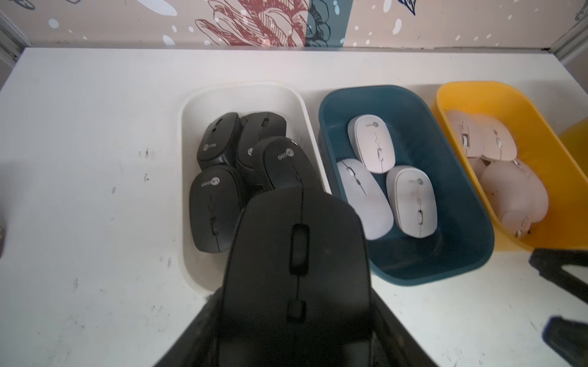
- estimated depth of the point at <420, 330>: 24.4 cm.
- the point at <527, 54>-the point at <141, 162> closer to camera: The point at <141, 162>.
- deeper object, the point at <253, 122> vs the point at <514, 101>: The point at <514, 101>.
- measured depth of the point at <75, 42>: 40.0 cm.
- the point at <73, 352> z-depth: 21.0 cm.
